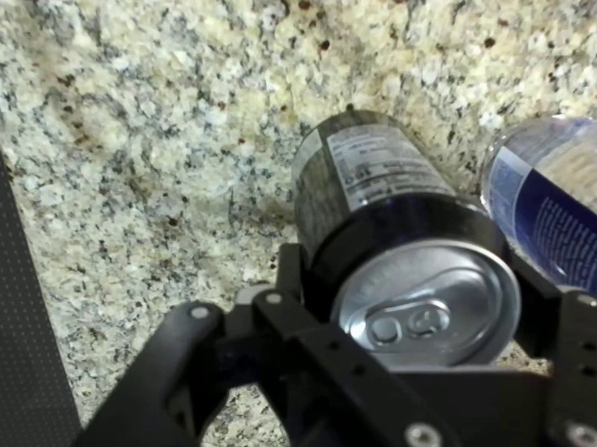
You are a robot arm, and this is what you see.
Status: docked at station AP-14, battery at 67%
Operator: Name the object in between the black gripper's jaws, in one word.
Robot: Can
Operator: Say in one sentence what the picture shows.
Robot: The picture shows a black gripper around a drink can on a speckled stone surface, with a clear, blue-labelled bottle beside it.
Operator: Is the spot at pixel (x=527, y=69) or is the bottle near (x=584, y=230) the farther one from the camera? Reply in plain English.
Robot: Ranking the spot at pixel (x=527, y=69) and the bottle near (x=584, y=230) by depth, the farther comes out as the spot at pixel (x=527, y=69).
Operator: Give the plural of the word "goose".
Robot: Geese
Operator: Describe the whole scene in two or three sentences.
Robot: A black gripper is around a dark drink can with a silver top and a pull tab, which lies on a speckled stone surface. To its right is part of a clear plastic bottle with a blue label. A dark, textured strip runs along the left edge.
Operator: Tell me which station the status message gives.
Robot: The station is AP-14.
